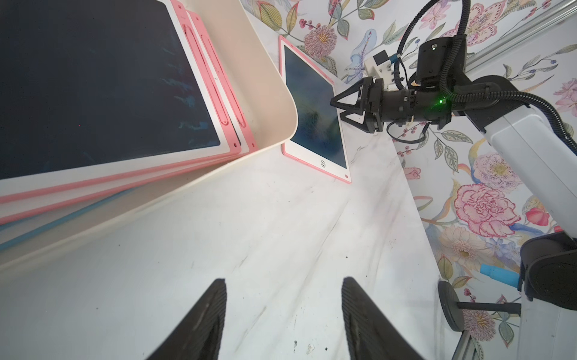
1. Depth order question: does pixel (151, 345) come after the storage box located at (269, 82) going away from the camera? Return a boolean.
false
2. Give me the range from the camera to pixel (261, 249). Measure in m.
The camera is 0.235 m from pixel (261, 249).
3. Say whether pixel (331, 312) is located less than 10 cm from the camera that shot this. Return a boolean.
false
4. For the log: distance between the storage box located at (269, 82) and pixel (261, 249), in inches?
Around 7.5 in, point to point.
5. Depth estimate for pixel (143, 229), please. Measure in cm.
Roughly 16.8 cm.
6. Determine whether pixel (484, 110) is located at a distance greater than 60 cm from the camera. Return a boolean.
false
